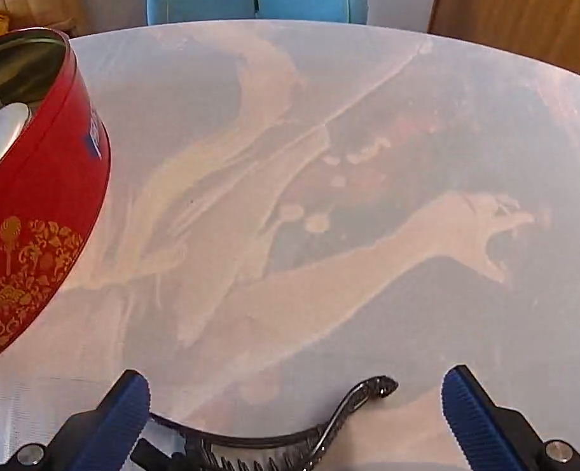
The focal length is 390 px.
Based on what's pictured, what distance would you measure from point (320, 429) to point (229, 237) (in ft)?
0.381

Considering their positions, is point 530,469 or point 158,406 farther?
point 158,406

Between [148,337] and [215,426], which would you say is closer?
[215,426]

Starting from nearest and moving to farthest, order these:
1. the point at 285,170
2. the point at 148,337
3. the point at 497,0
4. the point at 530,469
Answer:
the point at 530,469 < the point at 148,337 < the point at 285,170 < the point at 497,0

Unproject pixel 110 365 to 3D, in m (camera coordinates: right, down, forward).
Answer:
(-0.092, 0.065, 0.175)

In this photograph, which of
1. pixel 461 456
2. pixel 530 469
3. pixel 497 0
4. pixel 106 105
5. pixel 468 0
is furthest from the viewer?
pixel 468 0

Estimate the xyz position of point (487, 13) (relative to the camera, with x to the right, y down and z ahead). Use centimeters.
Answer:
(40.1, -47.0, 63.5)

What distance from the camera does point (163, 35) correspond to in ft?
1.171

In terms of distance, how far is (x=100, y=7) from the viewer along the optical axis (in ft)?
3.295

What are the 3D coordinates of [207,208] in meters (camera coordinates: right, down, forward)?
(-0.049, -0.017, 0.229)

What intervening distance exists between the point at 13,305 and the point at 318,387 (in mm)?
167

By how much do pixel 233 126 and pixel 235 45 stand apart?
4.88 inches

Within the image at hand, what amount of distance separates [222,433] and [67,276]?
0.130m

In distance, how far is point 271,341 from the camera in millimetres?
184

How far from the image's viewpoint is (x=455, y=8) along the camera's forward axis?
0.806 m

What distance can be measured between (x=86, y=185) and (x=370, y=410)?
0.654 ft

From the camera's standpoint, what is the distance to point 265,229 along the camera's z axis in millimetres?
220

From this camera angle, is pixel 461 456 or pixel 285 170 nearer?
pixel 461 456

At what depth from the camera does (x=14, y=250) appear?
0.160 m

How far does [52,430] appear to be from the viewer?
0.503ft

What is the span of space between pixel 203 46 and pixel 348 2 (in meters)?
0.446

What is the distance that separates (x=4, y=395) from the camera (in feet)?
0.527

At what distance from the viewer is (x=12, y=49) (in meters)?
0.247
